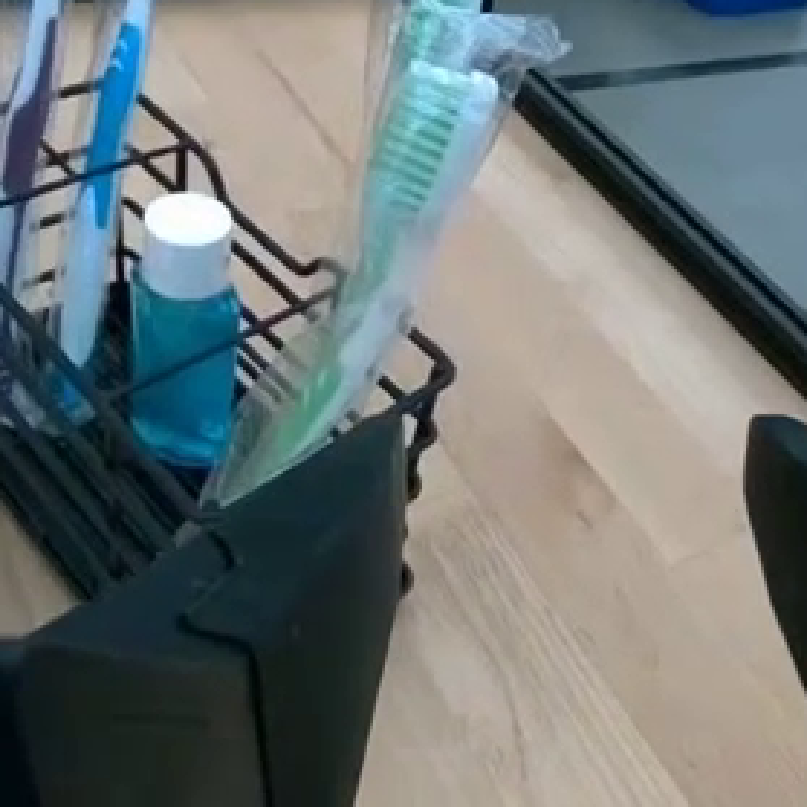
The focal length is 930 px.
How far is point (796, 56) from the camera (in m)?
2.846
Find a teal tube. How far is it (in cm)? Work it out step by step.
Position in the image: (174, 331)
Opposite edges: (131, 332), (238, 332)
Apparent size = 238 - 131 = 107 px
Physical size ≈ 2.9 cm
Depth = focal length × physical size / apparent size = 930 × 2.9 / 107 = 25.2 cm
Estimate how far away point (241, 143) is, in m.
0.447
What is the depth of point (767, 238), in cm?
206.2
